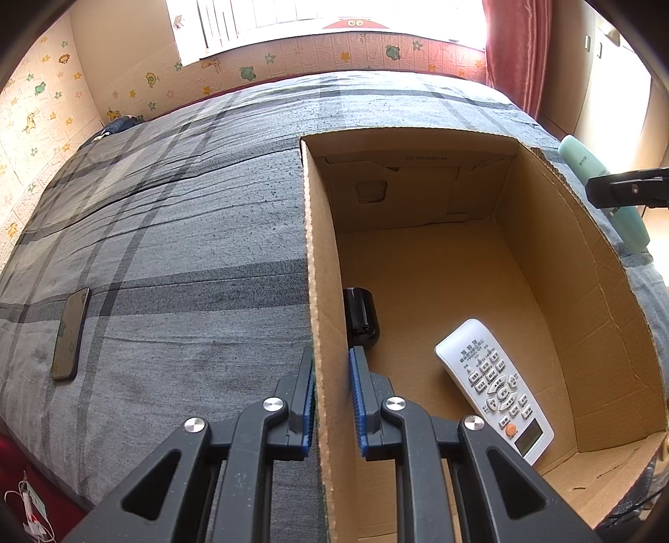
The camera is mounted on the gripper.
- Verify: pixel (256, 442) has smaller depth from the camera than pixel (489, 300). Reply YES or NO.
= YES
- From the viewpoint of this shot, is pixel (251, 301) under 56 cm away? Reply YES or NO.
= YES
- how far away is pixel (251, 301) from pixel (454, 257)
[cm] Just the number.
= 20.5
- What's the z-distance of pixel (454, 257) from the camera (cm)? Just the number.
= 23.9
- Which is closest to the camera between pixel (411, 419) and pixel (159, 146)?
= pixel (411, 419)
- How far is pixel (152, 410) from me, looking through this camera (cm)? Just the number.
= 17.5
